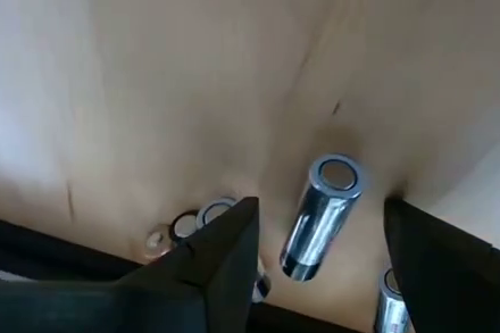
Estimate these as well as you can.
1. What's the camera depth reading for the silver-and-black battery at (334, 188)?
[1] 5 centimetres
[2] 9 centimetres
[2]
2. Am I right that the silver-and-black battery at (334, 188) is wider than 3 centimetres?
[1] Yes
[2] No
[2]
